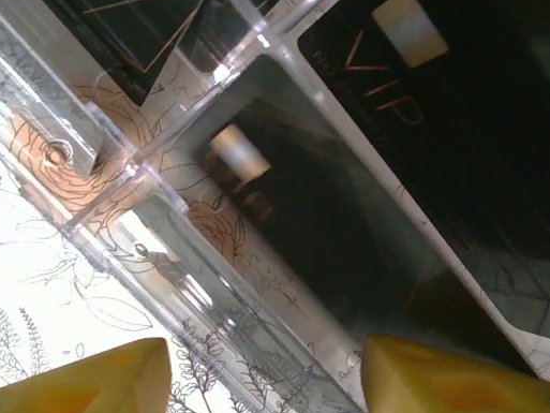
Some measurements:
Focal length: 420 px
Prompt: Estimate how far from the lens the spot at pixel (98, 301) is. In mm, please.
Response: 124 mm.

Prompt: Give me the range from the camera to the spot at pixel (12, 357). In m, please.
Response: 0.120 m.

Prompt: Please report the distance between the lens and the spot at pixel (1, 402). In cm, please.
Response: 6.4 cm.

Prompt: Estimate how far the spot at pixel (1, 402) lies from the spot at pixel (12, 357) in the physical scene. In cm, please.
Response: 6.7 cm.

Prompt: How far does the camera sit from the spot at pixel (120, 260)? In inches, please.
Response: 4.9 in.

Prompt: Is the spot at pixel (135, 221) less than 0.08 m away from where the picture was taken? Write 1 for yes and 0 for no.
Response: 0

